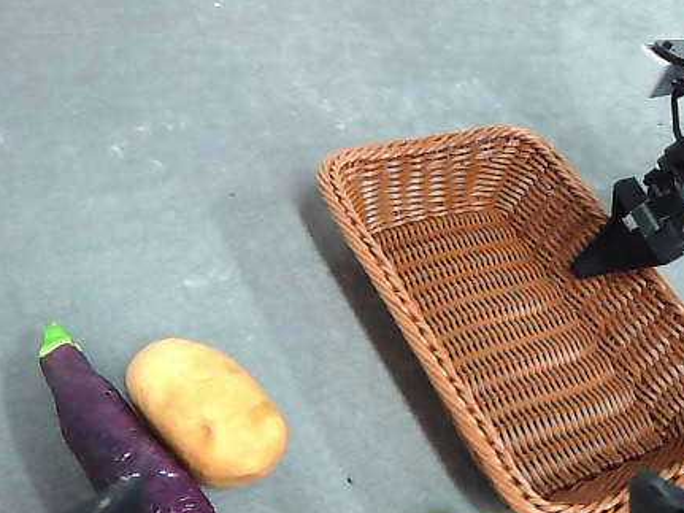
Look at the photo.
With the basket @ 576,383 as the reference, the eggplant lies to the left in the picture.
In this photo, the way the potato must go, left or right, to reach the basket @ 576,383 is right.
